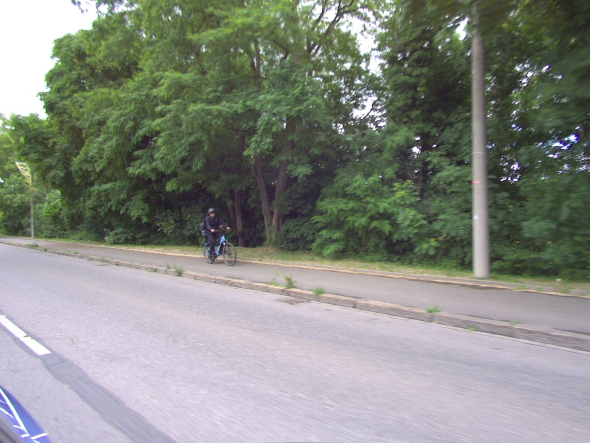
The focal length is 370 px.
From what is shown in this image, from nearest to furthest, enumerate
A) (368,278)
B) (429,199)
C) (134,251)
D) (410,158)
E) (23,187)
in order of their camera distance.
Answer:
(368,278) → (429,199) → (410,158) → (134,251) → (23,187)

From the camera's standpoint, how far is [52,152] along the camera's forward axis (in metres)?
25.5

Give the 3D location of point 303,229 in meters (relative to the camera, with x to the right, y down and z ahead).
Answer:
(0.32, 0.27, 13.09)

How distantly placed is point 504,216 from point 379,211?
305 centimetres

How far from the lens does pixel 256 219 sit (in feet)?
63.7

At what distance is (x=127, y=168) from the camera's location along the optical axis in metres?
20.5

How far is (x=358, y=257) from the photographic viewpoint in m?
11.4

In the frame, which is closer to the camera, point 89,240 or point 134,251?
point 134,251

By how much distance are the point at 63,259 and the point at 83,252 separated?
182cm

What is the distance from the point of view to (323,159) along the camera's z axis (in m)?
13.3

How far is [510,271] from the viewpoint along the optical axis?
8547 millimetres

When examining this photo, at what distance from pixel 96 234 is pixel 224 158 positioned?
1898 centimetres

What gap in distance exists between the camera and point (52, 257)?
2113 centimetres

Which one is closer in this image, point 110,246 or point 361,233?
point 361,233

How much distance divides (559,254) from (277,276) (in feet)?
20.7

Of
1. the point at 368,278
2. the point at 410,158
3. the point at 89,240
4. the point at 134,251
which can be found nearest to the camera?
the point at 368,278

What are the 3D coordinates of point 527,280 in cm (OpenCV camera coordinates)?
(489, 119, 765)

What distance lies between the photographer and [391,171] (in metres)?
10.6

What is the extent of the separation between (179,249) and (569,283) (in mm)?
16303

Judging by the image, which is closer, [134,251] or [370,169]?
[370,169]

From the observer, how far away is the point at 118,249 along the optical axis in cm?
2116

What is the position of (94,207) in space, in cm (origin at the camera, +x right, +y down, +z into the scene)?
(-1274, -88, 2359)

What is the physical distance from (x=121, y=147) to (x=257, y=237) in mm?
7675
